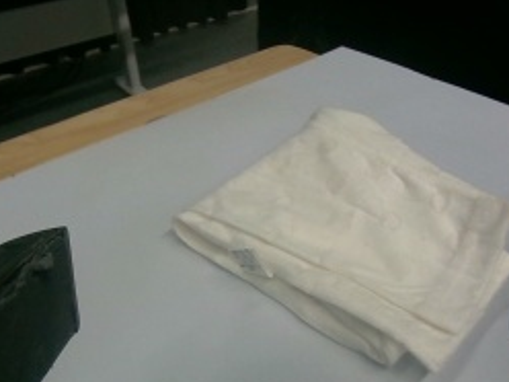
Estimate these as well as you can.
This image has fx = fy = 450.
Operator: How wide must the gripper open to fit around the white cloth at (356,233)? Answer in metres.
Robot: Close to 0.172 metres.
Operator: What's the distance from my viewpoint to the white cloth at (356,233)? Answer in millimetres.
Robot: 268 millimetres or so.
